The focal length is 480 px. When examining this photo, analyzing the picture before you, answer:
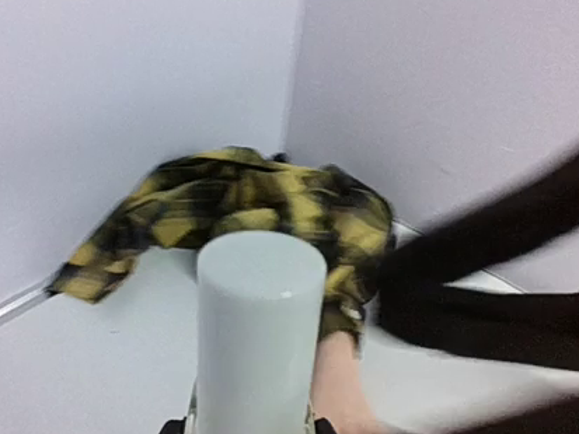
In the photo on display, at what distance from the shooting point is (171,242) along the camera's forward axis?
0.659 meters

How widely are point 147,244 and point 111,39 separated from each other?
0.284 metres

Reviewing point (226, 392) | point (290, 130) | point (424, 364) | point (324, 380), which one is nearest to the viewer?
point (226, 392)

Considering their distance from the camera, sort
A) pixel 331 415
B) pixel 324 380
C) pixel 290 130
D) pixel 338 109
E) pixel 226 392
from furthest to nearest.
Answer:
pixel 290 130 → pixel 338 109 → pixel 324 380 → pixel 331 415 → pixel 226 392

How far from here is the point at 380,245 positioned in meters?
0.693

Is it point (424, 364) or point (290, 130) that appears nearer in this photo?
point (424, 364)

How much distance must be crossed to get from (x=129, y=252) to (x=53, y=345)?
0.541 feet

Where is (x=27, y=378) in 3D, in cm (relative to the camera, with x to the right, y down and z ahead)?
(-29.1, 18.6, 46.0)

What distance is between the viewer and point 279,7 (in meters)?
0.729

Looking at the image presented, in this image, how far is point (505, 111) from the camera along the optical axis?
637 mm

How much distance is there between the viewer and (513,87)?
614 mm

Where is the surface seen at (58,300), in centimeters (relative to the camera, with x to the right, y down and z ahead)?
(-29.6, 11.1, 56.1)

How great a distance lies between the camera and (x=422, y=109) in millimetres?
719

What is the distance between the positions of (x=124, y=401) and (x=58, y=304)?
6.70 inches

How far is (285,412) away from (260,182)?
22.78 inches

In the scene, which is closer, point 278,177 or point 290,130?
point 278,177

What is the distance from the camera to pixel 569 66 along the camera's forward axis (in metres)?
0.549

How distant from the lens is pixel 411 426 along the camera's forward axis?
49.0 cm

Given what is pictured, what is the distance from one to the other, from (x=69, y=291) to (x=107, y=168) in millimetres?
174

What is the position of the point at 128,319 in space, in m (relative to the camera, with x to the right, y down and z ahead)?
(-0.197, 0.129, 0.557)

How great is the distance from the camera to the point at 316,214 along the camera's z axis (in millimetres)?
657

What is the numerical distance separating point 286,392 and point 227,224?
1.702 feet

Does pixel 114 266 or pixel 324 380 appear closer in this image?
pixel 324 380
